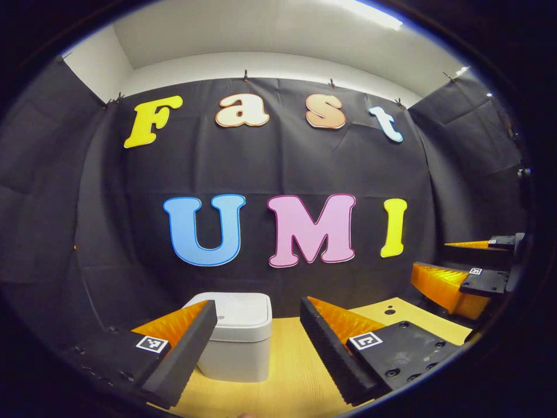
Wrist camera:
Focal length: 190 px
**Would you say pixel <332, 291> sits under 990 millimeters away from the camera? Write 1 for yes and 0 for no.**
1

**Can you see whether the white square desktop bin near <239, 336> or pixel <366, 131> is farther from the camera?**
pixel <366, 131>

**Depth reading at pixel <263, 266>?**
704 millimeters

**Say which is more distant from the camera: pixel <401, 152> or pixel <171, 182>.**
pixel <401, 152>

